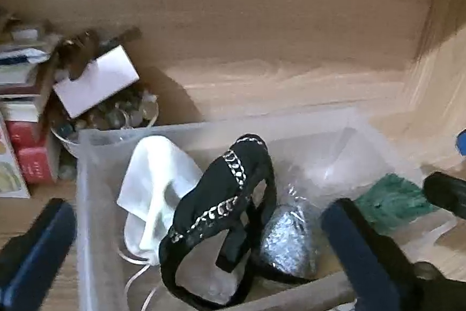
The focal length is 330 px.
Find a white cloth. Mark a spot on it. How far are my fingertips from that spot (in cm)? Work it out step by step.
Where the fingertips would meet: at (199, 197), depth ≈ 13.1 cm
White cloth: at (154, 187), depth ≈ 22.1 cm
Ahead = object depth - fingertip depth = 22.1 - 13.1 = 9.0 cm
Right of the fingertips ≈ -3.1 cm
Down from the fingertips ≈ 1.8 cm
Total distance = √(ahead² + right² + down²) = √(9.0² + (-3.1)² + 1.8²) = 9.7 cm
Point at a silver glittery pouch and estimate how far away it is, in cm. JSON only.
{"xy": [290, 242], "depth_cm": 21.3}
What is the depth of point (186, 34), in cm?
35.3
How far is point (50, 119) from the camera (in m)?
0.28
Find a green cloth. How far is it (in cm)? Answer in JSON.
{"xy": [394, 201], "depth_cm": 18.4}
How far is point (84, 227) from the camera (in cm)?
17.3
